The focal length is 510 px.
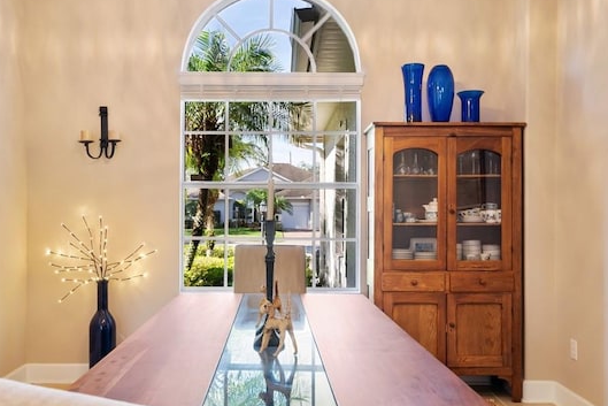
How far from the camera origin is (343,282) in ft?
11.8

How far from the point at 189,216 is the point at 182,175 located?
30 cm

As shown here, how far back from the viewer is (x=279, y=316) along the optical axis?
1654mm

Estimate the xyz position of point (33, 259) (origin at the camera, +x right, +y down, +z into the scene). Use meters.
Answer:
(-1.84, 0.38, 3.37)

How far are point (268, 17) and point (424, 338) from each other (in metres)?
2.40

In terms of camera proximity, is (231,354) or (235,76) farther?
(235,76)

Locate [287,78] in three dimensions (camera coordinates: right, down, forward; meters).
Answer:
(-0.11, -0.86, 3.51)

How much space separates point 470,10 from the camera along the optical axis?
3.53m

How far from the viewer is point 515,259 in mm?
3168

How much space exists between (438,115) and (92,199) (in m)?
2.34

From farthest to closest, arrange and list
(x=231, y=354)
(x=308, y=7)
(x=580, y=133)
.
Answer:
(x=308, y=7), (x=580, y=133), (x=231, y=354)

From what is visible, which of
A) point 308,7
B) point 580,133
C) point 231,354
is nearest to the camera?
point 231,354

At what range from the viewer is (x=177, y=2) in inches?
136

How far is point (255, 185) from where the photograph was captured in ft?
11.8

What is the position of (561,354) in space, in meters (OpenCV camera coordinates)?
(1.59, 0.94, 3.19)

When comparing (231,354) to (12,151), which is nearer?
(231,354)

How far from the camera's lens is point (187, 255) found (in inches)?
140

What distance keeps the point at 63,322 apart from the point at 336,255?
193 centimetres

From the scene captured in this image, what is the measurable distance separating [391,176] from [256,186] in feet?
3.22

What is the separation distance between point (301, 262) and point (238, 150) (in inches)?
46.8

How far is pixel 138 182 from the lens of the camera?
341 cm

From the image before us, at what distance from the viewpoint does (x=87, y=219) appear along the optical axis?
3.39 meters
